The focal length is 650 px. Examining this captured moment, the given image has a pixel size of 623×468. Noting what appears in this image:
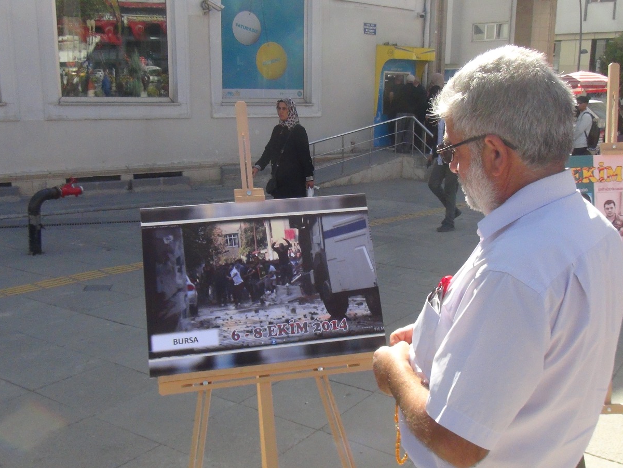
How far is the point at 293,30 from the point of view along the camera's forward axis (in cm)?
1376

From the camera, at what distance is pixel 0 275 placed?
6.78 meters

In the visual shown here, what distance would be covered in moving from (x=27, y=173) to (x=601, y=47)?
143ft

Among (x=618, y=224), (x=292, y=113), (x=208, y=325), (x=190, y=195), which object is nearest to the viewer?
(x=208, y=325)

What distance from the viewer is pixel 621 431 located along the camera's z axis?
3697 mm

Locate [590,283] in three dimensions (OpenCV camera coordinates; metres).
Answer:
(0.61, 0.11, 1.39)

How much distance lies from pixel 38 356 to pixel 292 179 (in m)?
3.37

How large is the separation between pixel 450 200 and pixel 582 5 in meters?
42.4

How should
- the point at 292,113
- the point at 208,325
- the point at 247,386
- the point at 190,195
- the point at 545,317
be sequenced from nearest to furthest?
the point at 545,317 → the point at 208,325 → the point at 247,386 → the point at 292,113 → the point at 190,195

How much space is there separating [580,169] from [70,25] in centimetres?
996

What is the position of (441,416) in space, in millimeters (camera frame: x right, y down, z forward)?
(285, 401, 1408)

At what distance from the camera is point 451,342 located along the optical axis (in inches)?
55.6

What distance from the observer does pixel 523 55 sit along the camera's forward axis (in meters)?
1.53

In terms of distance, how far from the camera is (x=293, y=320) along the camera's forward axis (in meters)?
2.64

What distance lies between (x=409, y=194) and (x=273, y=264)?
33.3ft

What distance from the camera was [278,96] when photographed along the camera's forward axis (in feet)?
45.4

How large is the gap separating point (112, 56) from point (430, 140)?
710 centimetres

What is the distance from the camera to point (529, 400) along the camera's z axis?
1.48 meters

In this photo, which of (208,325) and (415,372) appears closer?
(415,372)

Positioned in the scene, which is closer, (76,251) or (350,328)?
(350,328)

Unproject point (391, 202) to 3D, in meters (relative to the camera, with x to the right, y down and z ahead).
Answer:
(1.44, -0.57, 11.59)

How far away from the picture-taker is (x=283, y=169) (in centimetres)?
719

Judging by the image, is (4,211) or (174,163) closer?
(4,211)
